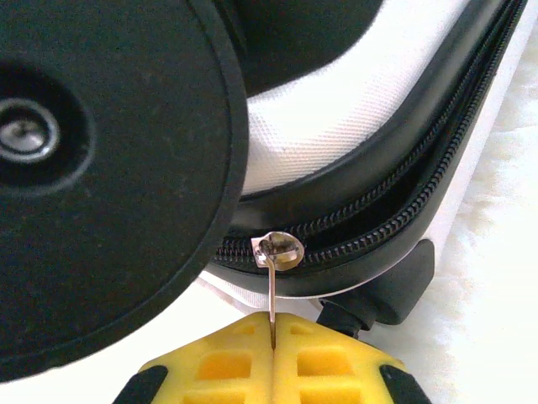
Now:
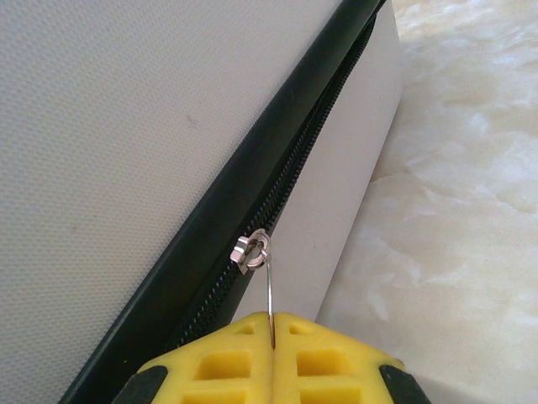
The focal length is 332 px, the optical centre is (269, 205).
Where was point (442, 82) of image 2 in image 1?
out of view
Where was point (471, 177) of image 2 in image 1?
out of view
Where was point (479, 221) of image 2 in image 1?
out of view
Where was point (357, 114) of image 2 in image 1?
out of view
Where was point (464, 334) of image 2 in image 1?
out of view
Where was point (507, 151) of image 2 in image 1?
out of view
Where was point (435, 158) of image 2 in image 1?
out of view
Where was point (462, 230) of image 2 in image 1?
out of view
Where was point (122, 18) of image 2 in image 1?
out of view
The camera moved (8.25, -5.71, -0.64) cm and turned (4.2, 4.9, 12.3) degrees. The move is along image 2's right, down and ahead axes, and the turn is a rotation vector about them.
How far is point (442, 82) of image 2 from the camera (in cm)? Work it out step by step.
Same point in image 1: out of view, so can't triangulate
Depth by eye: about 23.8 cm
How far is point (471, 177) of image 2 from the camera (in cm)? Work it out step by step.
Same point in image 1: out of view, so can't triangulate
Depth by eye: about 18.6 cm
